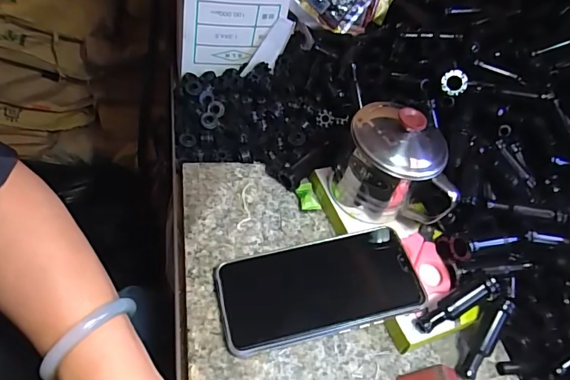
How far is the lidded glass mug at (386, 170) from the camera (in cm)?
38.1
